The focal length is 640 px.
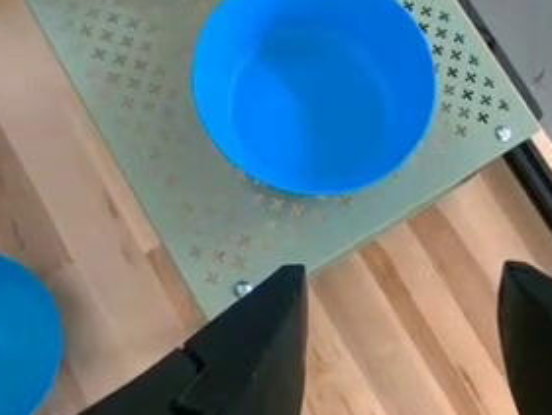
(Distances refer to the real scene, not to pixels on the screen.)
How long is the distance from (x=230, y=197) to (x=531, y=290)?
0.261m

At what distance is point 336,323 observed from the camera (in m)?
0.467

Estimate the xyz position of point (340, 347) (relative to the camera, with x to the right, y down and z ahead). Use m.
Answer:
(0.048, 0.101, 0.464)

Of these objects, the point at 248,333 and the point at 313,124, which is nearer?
the point at 248,333

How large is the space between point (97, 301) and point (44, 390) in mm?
67

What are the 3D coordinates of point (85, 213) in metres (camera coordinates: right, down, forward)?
(-0.135, 0.004, 0.476)

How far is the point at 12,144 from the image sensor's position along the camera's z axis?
0.483 metres

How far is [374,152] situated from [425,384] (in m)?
0.207

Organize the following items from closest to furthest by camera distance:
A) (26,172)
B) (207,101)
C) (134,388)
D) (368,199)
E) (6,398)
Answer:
(134,388)
(207,101)
(368,199)
(6,398)
(26,172)

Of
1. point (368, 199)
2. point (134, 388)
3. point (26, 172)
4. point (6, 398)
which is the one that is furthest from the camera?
point (26, 172)

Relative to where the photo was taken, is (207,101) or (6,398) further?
(6,398)

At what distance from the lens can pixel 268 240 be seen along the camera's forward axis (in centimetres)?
33.9

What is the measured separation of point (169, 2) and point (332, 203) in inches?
5.77

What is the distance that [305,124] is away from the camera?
350 millimetres

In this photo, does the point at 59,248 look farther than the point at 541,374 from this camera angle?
Yes

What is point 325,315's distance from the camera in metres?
0.468

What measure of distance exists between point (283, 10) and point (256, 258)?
0.132 meters

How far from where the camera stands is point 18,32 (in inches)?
19.68

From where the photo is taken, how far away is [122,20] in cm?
35.9

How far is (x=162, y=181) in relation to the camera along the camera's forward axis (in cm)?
34.2

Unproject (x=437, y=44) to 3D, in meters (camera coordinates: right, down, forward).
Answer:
(0.096, -0.097, 0.364)

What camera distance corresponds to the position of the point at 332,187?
0.308 m

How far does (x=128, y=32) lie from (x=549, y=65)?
52.71 inches
